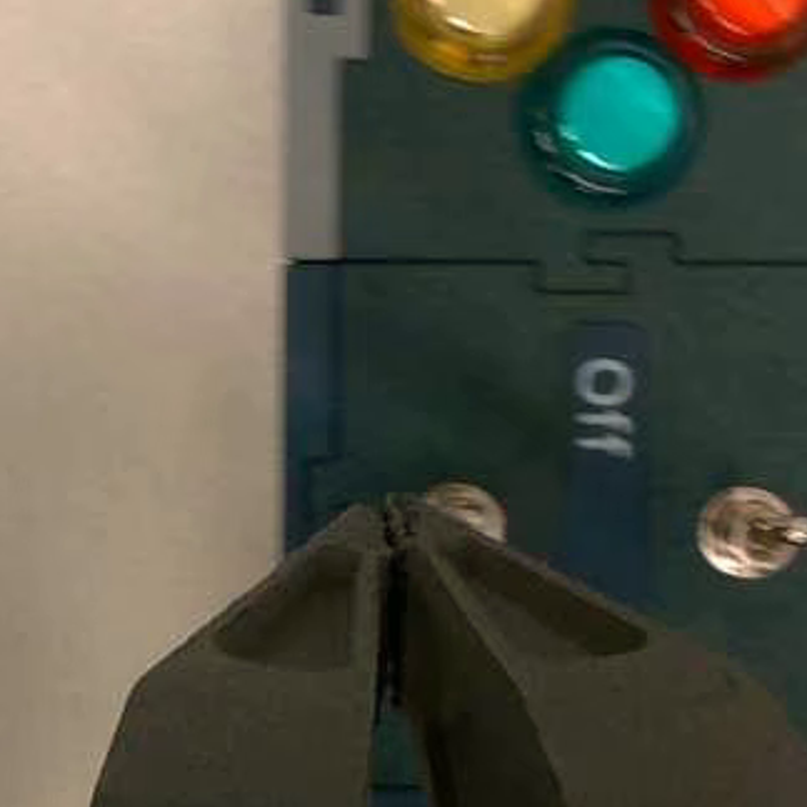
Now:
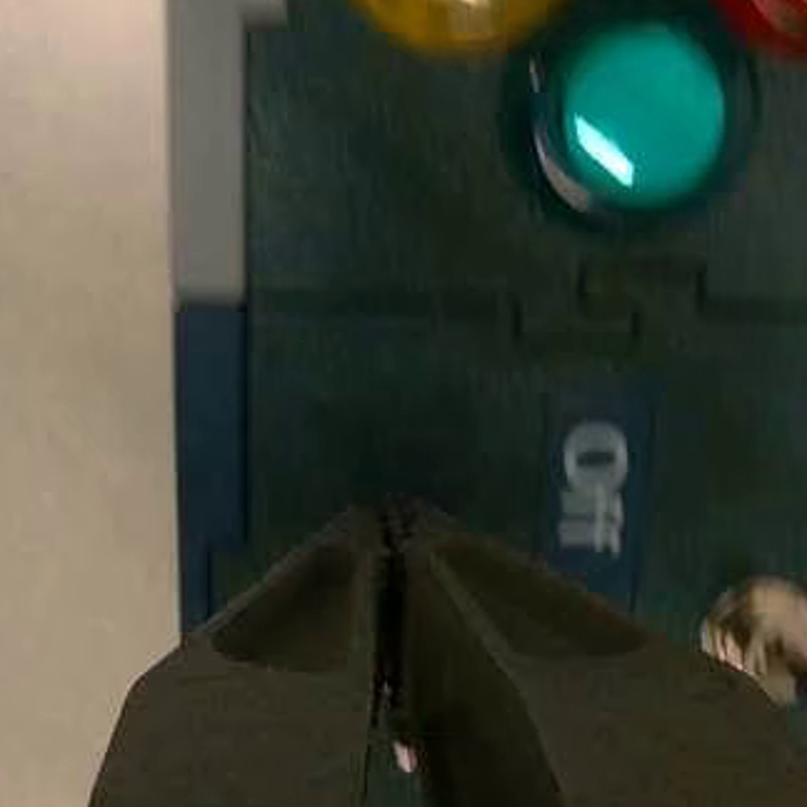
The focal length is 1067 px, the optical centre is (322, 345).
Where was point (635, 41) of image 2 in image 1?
[610, 69]
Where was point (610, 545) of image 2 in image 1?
[623, 451]
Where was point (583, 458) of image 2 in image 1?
[595, 383]
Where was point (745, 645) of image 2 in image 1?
[738, 535]
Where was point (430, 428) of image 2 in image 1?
[478, 360]
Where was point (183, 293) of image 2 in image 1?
[294, 262]
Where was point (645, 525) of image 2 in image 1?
[649, 437]
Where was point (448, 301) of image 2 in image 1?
[487, 261]
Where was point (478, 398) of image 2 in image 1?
[513, 336]
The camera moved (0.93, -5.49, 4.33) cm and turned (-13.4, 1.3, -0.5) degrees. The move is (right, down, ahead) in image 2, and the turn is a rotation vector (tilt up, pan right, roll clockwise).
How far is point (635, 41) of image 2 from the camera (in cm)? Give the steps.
Match in image 1: (610, 69)
Lens distortion: small
Without the rotation = (610, 69) rotated by (13.4, -1.3, 0.5) degrees = (614, -214)
Shift in y = -214 - 41 = -255 px
Pixels from centre = -214 - 345 = -559 px
Depth = (focal length * move down - pixels from centre * move ahead) / shift = (1067 * (-5.49) - (-559) * 4.33) / (-255) = (-5857.83 - (-2420.47)) / (-255) = -3437.36 / (-255) = 13.5 cm
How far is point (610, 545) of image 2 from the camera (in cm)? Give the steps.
Match in image 1: (623, 451)
Lens distortion: small
Without the rotation = (623, 451) rotated by (13.4, -1.3, 0.5) degrees = (598, 203)
Shift in y = 203 - 545 = -342 px
Pixels from centre = 203 - 345 = -142 px
Depth = (focal length * move down - pixels from centre * move ahead) / shift = (1067 * (-5.49) - (-142) * 4.33) / (-342) = (-5857.83 - (-614.86)) / (-342) = -5242.97 / (-342) = 15.3 cm
